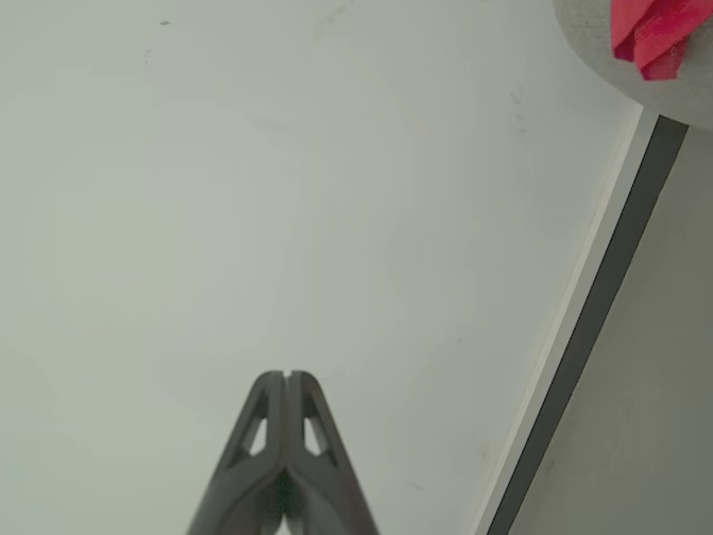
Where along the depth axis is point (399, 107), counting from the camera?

60.9 cm

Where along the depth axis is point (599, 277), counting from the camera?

72.1 cm

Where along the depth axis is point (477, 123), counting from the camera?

63.1 cm

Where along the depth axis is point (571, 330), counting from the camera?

74.5 cm

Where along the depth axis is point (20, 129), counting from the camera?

54.2 cm

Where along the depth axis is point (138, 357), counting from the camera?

66.2 cm

